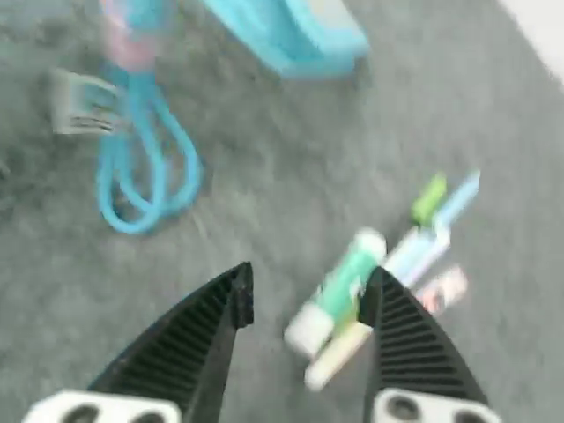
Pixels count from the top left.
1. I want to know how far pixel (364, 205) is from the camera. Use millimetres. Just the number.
265
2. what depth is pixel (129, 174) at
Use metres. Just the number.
0.210
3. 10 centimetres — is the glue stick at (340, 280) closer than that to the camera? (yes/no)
no
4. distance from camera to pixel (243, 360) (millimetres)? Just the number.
210
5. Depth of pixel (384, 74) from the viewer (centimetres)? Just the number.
30.4
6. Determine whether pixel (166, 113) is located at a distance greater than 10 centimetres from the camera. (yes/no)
yes
